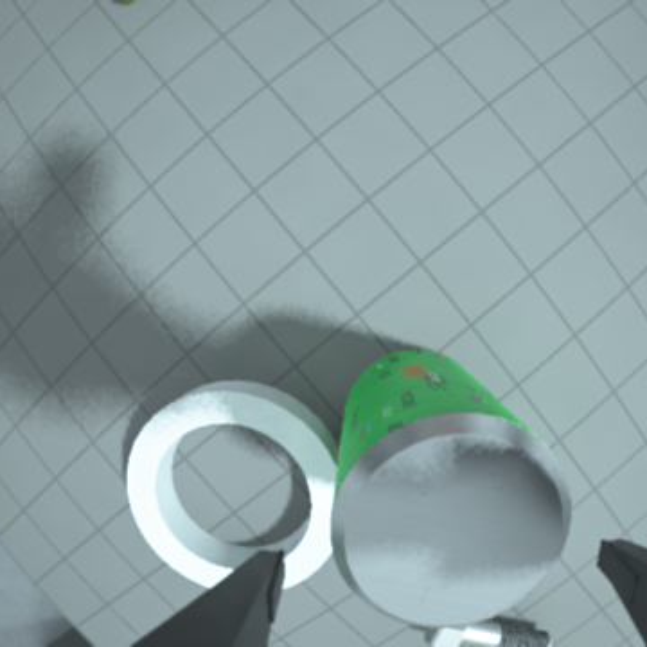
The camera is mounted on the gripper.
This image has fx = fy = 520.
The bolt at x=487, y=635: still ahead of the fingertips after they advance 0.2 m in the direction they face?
Nope
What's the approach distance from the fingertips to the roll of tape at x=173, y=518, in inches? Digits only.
4.5
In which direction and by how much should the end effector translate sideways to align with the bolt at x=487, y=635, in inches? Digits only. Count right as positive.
1.8
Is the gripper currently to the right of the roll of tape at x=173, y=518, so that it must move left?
Yep
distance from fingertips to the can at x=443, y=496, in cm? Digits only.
1.8
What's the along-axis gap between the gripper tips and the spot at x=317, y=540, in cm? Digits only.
10.5
